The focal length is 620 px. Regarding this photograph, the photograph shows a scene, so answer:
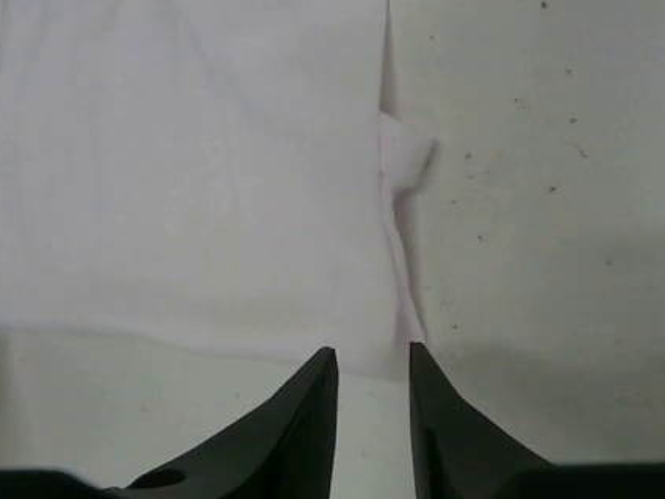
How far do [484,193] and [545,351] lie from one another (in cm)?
4.6

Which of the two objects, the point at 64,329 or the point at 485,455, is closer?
the point at 485,455

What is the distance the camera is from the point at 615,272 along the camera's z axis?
146mm

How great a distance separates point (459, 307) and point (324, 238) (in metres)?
0.057

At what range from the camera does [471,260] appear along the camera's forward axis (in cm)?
17.4

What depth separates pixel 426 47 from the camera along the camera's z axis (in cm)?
18.0

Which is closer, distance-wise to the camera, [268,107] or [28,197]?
[268,107]

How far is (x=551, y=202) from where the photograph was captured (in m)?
0.156

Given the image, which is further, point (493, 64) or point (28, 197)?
point (28, 197)

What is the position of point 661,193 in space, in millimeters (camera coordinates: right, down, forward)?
(77, -13, 138)

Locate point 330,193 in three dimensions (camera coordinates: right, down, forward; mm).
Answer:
(0, -19, 209)

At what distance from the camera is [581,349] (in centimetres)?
15.3

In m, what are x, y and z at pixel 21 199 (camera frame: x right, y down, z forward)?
(-0.182, -0.029, 0.379)

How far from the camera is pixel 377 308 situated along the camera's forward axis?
198 mm

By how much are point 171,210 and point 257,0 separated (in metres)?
0.095

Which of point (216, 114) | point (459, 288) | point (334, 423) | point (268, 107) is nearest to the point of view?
point (334, 423)

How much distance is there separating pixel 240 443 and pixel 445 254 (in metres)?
0.105

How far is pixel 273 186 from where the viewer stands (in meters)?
0.228

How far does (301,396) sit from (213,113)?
16.4 centimetres

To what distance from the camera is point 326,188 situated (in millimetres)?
210

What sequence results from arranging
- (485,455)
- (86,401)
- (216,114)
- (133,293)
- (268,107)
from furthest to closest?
(86,401) > (133,293) > (216,114) > (268,107) > (485,455)

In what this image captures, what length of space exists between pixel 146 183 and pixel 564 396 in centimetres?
20.4

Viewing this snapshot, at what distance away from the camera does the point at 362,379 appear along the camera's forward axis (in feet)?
0.673
